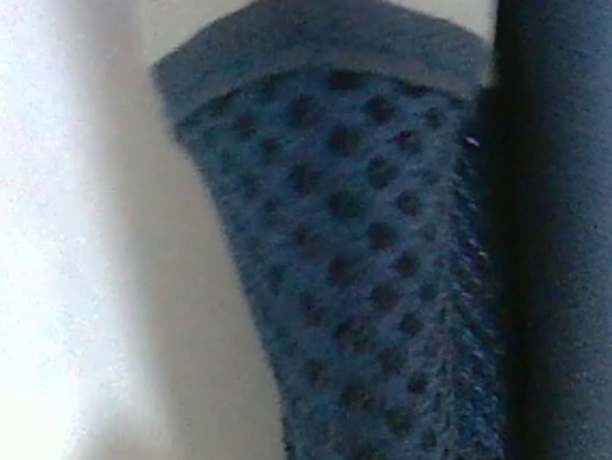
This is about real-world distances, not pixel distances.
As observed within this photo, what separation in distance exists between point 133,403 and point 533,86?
0.257 feet

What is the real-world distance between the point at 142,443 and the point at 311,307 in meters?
0.082

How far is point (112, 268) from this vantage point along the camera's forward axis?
0.435ft

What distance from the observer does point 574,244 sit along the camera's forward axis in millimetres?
106

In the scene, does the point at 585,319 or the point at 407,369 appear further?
the point at 585,319

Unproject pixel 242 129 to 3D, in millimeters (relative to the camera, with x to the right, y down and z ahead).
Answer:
(-5, -7, 64)

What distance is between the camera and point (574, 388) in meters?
0.107

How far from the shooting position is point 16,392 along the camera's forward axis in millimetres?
123

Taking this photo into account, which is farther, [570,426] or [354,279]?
[570,426]

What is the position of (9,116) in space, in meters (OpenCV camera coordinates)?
(-0.041, -0.016, 0.122)

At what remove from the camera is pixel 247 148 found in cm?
6.4

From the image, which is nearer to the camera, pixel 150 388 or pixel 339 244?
pixel 339 244

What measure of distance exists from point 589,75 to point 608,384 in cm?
4.0

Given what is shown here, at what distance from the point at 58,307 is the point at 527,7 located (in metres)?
0.079

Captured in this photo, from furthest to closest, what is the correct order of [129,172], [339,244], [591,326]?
[129,172]
[591,326]
[339,244]

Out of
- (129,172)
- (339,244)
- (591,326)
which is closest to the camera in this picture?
(339,244)

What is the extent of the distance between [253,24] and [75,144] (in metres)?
0.072

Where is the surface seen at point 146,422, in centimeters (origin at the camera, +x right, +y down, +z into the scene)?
(-2.5, 3.1, 13.7)

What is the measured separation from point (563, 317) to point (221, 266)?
0.062m

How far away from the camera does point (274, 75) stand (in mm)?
63

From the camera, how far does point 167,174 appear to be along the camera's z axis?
0.455 feet

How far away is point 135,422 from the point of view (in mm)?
136

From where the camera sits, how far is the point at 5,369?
12.2 centimetres
